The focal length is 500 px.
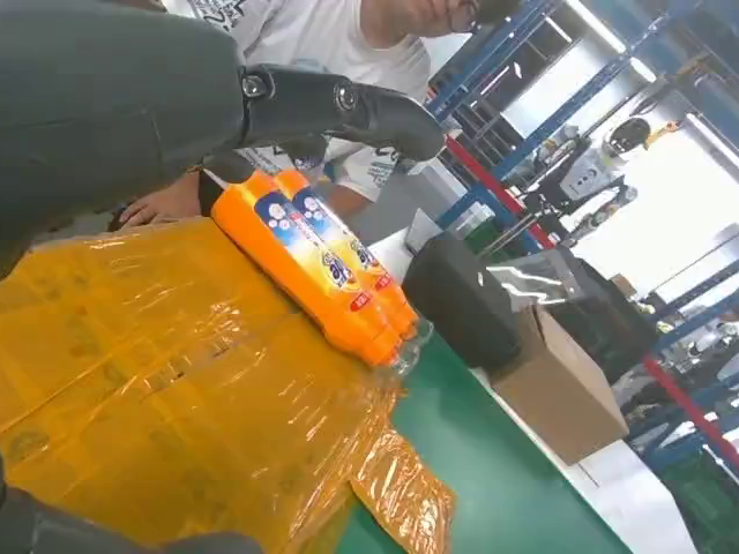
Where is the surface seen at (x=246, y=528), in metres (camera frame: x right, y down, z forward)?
(-0.082, 0.167, 0.321)

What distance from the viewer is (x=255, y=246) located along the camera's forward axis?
1.763 ft

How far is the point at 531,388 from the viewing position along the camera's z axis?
2.828 ft

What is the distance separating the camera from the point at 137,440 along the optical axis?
30.2 cm

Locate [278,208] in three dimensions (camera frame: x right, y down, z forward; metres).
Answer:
(-0.101, -0.076, 0.543)

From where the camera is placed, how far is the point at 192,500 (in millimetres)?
304

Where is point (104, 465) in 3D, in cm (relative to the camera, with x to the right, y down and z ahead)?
(-15.4, 11.0, 27.4)

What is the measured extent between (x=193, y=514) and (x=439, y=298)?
0.589m

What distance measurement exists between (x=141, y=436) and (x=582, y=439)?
0.789 meters

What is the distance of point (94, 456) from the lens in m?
0.273

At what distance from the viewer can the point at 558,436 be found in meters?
0.882

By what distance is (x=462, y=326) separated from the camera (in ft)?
2.748

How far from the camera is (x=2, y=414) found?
0.816 feet

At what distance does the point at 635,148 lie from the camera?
3.198 metres
